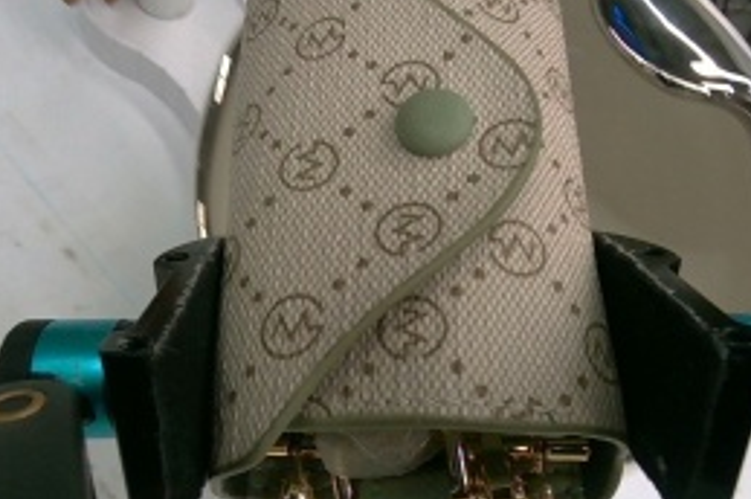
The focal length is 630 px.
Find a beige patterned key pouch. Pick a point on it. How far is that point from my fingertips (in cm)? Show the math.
Where the fingertips would meet: at (408, 352), depth: about 11.2 cm
Beige patterned key pouch: at (421, 393), depth: about 8.6 cm
Forward = object depth - fingertip depth = 8.6 - 11.2 = -2.6 cm
Right of the fingertips: about 0.0 cm
Down from the fingertips: about 0.4 cm
Distance = sqrt(forward^2 + right^2 + down^2) = sqrt((-2.6)^2 + 0.0^2 + 0.4^2) = 2.6 cm
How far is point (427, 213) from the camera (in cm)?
9.2
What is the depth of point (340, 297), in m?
0.090
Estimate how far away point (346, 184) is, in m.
0.096
